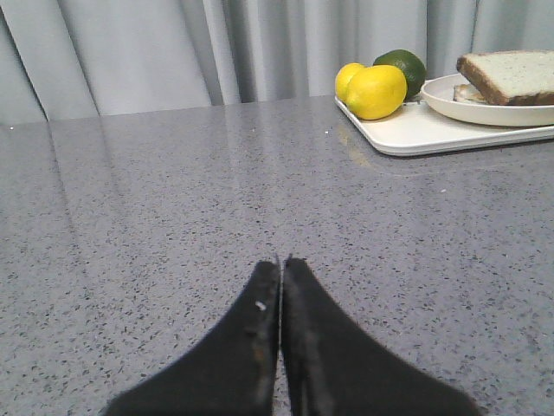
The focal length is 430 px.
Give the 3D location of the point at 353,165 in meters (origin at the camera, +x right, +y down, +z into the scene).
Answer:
(0.072, -0.023, 0.405)

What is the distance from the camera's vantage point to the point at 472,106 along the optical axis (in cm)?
43.5

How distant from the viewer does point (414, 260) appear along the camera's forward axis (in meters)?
0.260

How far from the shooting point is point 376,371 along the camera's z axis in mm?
62

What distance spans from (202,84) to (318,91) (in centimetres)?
18.3

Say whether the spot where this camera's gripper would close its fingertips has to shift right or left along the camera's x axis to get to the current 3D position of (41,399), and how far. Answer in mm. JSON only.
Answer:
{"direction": "left", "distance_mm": 106}

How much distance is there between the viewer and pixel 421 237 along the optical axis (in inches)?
11.10

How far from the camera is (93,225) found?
0.347 meters

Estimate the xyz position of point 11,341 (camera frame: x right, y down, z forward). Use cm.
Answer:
(-14.3, 8.2, 23.2)

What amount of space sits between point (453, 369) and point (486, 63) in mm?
385

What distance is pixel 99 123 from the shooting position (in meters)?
0.644

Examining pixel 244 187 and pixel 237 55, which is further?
pixel 237 55

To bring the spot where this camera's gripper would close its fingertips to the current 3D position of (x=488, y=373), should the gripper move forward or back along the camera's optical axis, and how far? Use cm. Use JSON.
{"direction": "forward", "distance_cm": 6.7}

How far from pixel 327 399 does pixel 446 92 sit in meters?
0.579

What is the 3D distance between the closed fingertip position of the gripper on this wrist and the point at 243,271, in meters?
0.154

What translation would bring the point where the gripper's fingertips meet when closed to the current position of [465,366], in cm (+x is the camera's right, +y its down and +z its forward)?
(8.2, 4.4, 7.2)

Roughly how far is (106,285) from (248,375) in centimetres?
23.5

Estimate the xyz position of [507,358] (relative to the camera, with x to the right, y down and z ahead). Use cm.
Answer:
(10.1, 7.4, 19.0)

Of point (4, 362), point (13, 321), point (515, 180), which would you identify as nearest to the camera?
point (4, 362)

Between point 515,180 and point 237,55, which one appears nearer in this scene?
point 515,180

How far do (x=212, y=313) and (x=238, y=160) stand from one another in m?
0.235

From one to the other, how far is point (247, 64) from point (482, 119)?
1.231 ft

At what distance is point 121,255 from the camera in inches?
11.85

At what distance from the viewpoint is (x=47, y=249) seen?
0.320 metres

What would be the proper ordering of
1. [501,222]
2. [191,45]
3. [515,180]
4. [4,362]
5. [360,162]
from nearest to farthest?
[4,362], [501,222], [515,180], [360,162], [191,45]

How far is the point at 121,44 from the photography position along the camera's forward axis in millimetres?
637

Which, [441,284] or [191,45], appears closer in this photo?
[441,284]
